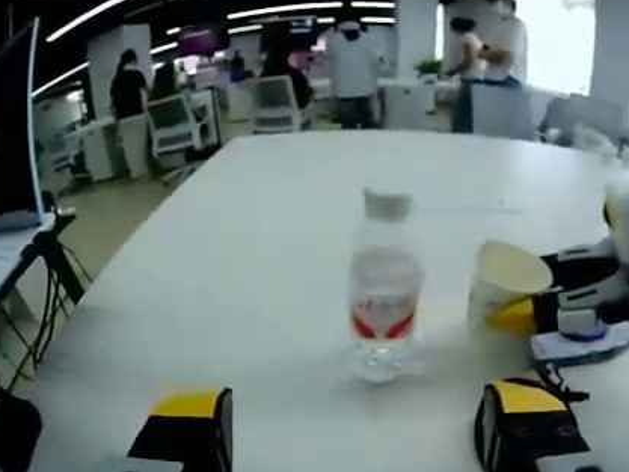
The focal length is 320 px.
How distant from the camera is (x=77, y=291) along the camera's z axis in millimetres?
444

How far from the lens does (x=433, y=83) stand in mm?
2930

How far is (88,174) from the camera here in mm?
3436

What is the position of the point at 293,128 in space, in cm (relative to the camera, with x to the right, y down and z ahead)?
(-19.2, -91.2, 263.1)

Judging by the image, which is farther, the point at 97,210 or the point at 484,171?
the point at 97,210

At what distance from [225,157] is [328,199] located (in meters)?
0.447

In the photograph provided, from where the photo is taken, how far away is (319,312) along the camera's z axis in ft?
1.142

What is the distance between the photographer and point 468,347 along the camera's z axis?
0.927 ft

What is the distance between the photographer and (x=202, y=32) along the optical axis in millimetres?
2707

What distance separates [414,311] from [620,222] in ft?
0.572

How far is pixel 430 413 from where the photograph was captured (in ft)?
0.747

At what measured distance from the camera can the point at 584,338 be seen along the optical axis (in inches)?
9.74

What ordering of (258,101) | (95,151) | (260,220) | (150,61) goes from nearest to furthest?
1. (260,220)
2. (258,101)
3. (95,151)
4. (150,61)

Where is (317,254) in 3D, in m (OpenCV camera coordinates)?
(0.004, 0.025, 0.447)

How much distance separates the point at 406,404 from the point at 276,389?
11.7cm

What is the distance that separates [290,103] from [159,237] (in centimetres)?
226.7

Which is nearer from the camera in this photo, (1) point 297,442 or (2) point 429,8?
(1) point 297,442

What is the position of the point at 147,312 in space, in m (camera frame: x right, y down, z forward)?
(-0.218, 0.094, 0.364)

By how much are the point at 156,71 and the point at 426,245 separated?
9.275 ft

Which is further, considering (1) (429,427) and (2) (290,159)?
(2) (290,159)

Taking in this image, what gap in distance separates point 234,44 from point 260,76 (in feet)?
9.848

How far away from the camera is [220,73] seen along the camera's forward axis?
3105 millimetres

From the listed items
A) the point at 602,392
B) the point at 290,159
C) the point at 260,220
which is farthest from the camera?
the point at 290,159
